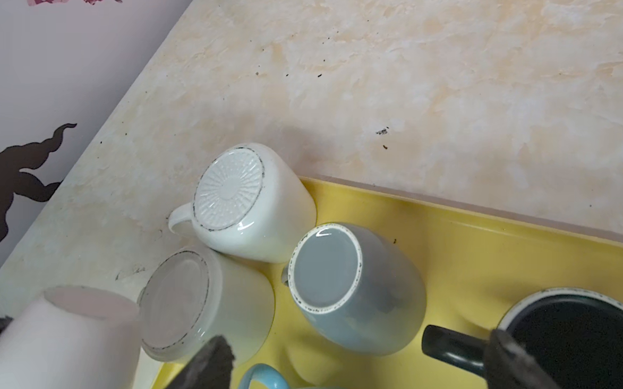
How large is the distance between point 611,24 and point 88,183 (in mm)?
721

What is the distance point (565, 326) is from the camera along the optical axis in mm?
160

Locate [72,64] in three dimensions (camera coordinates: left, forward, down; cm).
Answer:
(41.5, 67.0, -21.8)

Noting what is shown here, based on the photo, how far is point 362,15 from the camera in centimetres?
46.6

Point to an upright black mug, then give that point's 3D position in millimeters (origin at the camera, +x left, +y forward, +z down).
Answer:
[606, 369], at (-129, 148, 71)

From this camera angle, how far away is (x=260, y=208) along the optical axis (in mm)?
298

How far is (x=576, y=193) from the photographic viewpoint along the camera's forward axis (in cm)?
26.0

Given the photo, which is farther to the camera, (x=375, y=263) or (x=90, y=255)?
(x=90, y=255)

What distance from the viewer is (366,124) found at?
39.0 cm

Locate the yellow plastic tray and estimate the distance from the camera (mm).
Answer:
[495, 242], 276 mm

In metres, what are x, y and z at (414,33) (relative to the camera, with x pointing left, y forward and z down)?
(-0.127, 0.408, -0.185)

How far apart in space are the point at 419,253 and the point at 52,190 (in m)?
0.676

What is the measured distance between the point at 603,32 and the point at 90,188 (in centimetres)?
70.2

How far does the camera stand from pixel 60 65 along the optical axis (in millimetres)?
658

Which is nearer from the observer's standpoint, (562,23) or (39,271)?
(562,23)

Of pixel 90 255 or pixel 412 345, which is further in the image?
pixel 90 255

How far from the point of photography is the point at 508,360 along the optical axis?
0.086 metres

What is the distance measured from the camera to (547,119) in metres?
0.291

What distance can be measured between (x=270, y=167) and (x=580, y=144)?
0.860 feet
